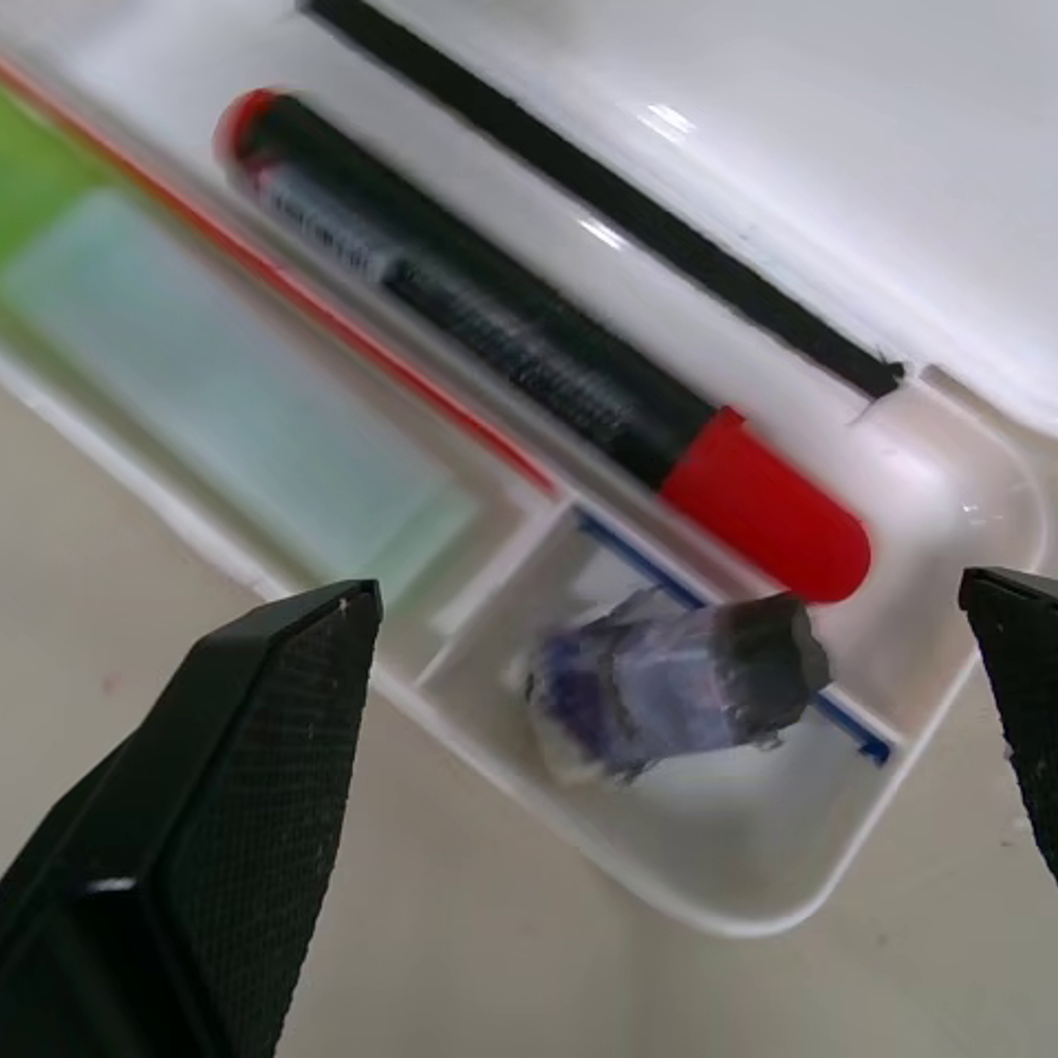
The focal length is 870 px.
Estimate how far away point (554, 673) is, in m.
0.13
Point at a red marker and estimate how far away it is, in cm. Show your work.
Pixel: (691, 450)
Opposite edges: (226, 118), (864, 574)
Size in the image = sqrt((864 - 226)^2 + (574 - 118)^2) = 784 px
Actual size: about 13.8 cm
Depth = focal length * actual size / size in the image = 870 * 13.8 / 784 = 15.3 cm
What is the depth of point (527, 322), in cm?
14.7
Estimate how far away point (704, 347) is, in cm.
15.4
